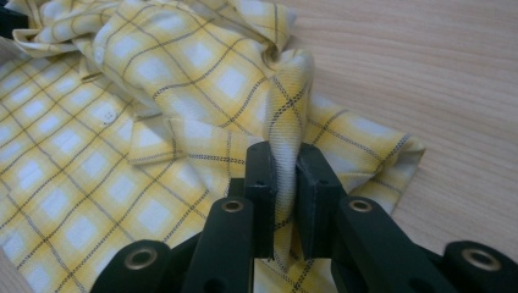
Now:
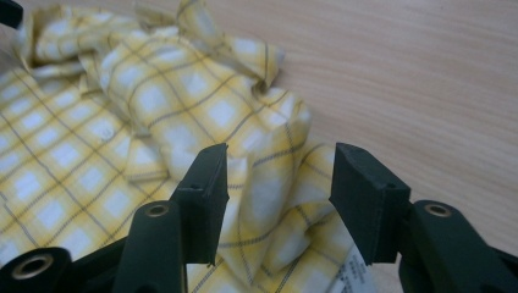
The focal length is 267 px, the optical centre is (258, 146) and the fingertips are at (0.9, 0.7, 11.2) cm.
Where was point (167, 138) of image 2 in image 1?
[176, 109]
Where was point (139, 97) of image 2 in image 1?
[139, 68]
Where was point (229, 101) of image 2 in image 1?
[237, 68]
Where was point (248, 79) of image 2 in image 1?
[257, 43]
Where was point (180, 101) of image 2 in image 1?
[185, 74]
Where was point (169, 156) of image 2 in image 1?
[180, 126]
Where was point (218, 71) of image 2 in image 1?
[223, 36]
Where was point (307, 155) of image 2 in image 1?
[329, 121]
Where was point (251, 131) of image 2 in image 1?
[263, 99]
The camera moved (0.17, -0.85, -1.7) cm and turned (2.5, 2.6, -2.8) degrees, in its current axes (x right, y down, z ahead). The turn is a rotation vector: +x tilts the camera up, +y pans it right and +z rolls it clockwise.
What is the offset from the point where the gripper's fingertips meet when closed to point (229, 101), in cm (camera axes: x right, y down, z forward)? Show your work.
Match in image 1: (237, 68)
Lens distortion: small
Corrected for the turn = (237, 68) rotated by (-2.5, -2.6, 2.8) degrees = (229, 79)
Shift in y = 79 - 101 = -22 px
Pixels from centre = 79 - 146 = -67 px
Depth = (focal length * move down - pixels from centre * move ahead) / shift = (267 * (-0.85) - (-67) * (-1.7)) / (-22) = (-226.95 - 113.9) / (-22) = -340.85 / (-22) = 15.5 cm
Right of the camera = (x - centre x) * depth / focal length = (229 - 258) * 15.5 / 267 = -1.7 cm
Down from the camera = (y - centre y) * depth / focal length = (101 - 146) * 15.5 / 267 = -2.6 cm
From the fingertips = (right, down, depth) - fingertips = (-1.7, -2.6, 15.5) - (0.9, 0.7, 11.2) = (-2.6, -3.3, 4.3) cm
Between the fingers? no
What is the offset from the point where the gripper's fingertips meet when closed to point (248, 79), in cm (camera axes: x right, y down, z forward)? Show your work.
Match in image 1: (257, 43)
Lens distortion: small
Corrected for the turn = (257, 43) rotated by (-2.5, -2.6, 2.8) degrees = (250, 56)
Shift in y = 56 - 79 = -23 px
Pixels from centre = 56 - 146 = -90 px
Depth = (focal length * move down - pixels from centre * move ahead) / shift = (267 * (-0.85) - (-90) * (-1.7)) / (-23) = (-226.95 - 153) / (-23) = -379.95 / (-23) = 16.5 cm
Right of the camera = (x - centre x) * depth / focal length = (248 - 258) * 16.5 / 267 = -0.6 cm
Down from the camera = (y - centre y) * depth / focal length = (79 - 146) * 16.5 / 267 = -4.1 cm
From the fingertips = (right, down, depth) - fingertips = (-0.6, -4.1, 16.5) - (0.9, 0.7, 11.2) = (-1.5, -4.8, 5.3) cm
Between the fingers? no
